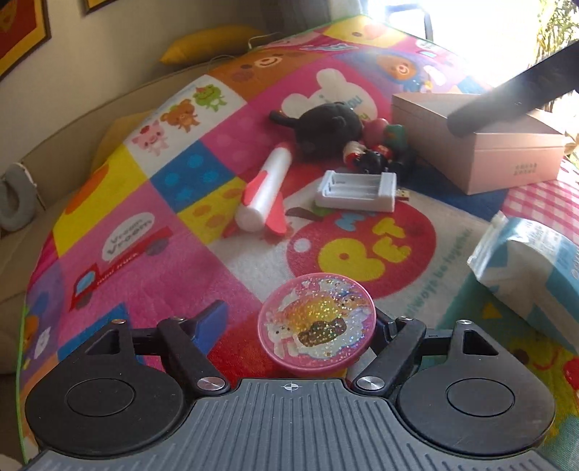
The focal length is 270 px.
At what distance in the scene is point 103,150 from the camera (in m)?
0.691

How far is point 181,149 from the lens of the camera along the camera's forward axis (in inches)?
14.59

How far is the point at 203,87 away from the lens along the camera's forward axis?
1.300 feet

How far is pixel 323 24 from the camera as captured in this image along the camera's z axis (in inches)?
23.06

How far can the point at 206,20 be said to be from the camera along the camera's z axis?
0.879m

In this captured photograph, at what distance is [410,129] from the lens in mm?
319

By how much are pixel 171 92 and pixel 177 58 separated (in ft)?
0.456

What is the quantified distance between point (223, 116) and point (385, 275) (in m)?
0.342

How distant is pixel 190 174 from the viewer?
36.1 cm

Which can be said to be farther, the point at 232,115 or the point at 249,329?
the point at 232,115

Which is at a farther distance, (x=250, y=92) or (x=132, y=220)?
(x=250, y=92)

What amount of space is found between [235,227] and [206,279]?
0.223 ft

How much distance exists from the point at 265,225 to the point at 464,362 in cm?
19.8

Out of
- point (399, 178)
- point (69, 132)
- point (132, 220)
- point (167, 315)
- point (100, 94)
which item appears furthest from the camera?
point (100, 94)

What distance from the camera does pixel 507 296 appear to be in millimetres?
126

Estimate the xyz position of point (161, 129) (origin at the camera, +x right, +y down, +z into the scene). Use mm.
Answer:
(-205, -175, 373)

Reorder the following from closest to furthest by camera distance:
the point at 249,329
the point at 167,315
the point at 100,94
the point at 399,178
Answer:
the point at 249,329, the point at 167,315, the point at 399,178, the point at 100,94

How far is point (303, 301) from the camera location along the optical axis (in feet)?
0.405

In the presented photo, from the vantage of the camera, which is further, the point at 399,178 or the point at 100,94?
the point at 100,94

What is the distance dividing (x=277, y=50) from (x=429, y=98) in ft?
1.063

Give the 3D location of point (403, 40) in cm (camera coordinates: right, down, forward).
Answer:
(28.8, -50.3, 50.0)

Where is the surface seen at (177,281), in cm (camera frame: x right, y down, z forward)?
(-9.6, 3.6, 21.7)
